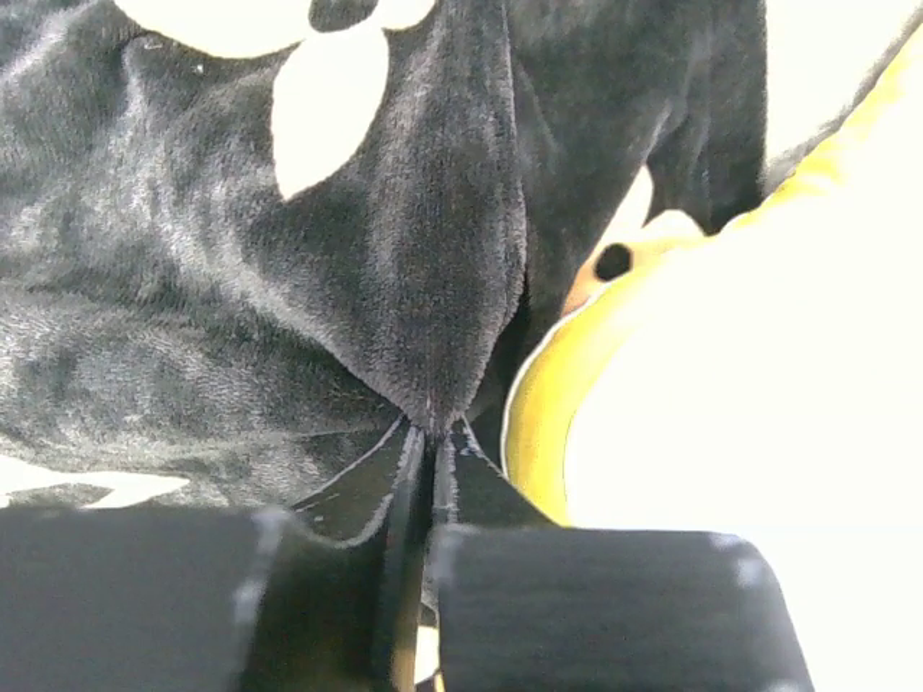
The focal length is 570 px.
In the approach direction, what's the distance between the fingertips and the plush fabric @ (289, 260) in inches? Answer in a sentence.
The approach depth from the fingertips to the plush fabric @ (289, 260) is about 2.9 inches.
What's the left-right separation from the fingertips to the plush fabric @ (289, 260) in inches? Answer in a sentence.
The lateral shift required before the jaws line up with the plush fabric @ (289, 260) is 2.2 inches to the left.
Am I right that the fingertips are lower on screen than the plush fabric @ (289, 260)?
Yes.
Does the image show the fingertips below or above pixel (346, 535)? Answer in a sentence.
The fingertips appear above pixel (346, 535) in the image.
